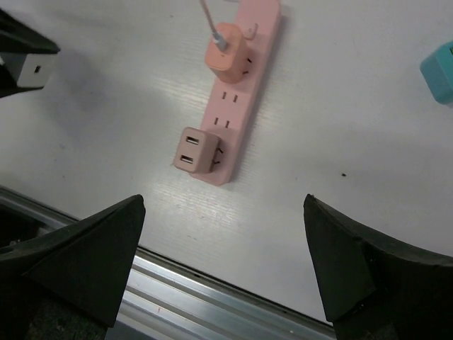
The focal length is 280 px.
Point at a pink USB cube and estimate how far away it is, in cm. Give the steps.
Position in the image: (197, 150)
Endpoints: (190, 172), (202, 130)
Size in the image = √((202 - 190)² + (172 - 130)²) = 44 px
Physical size ≈ 3.9 cm
Depth = focal length × physical size / size in the image = 280 × 3.9 / 44 = 24.8 cm
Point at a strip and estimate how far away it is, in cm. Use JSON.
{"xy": [237, 93], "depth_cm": 29.0}
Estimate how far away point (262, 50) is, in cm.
28.4
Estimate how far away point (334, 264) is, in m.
0.10
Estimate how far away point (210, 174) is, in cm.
29.5
